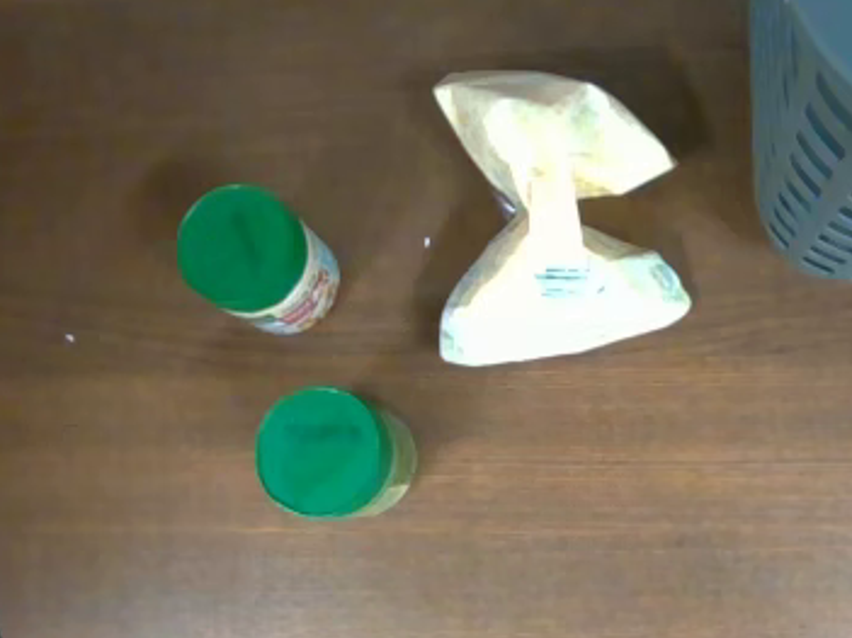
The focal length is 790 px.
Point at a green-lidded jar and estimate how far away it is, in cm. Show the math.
Location: (333, 442)
Opposite edges: (337, 389), (337, 517)
Size in the image = 517 - 389 = 128 px
Real size: about 6.3 cm
Depth = focal length * real size / size in the image = 790 * 6.3 / 128 = 38.9 cm
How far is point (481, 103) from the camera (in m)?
0.430
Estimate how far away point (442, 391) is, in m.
0.473
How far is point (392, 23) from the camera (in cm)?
52.1
